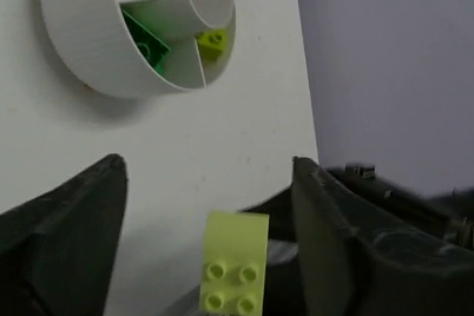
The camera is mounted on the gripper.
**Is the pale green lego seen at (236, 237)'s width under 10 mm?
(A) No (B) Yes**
A

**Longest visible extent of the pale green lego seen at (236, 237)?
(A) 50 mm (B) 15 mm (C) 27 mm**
A

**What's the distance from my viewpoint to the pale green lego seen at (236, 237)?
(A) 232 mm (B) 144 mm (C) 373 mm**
A

